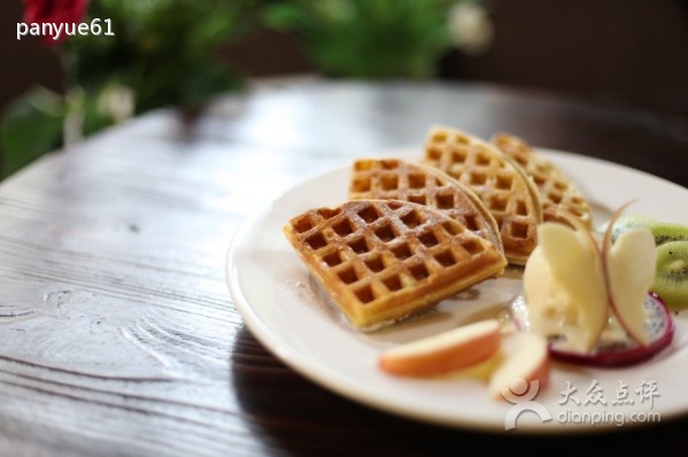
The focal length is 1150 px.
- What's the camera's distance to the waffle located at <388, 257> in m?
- 0.549 m
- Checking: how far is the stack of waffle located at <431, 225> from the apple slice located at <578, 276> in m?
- 0.100 m
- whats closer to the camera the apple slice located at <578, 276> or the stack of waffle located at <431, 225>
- the apple slice
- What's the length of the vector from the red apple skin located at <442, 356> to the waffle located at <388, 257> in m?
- 0.089 m
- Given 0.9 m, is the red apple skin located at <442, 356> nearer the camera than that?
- yes
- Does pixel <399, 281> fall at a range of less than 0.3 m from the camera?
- no
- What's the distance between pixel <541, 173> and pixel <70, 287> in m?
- 0.272 m
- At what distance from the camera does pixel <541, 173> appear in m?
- 0.660 m
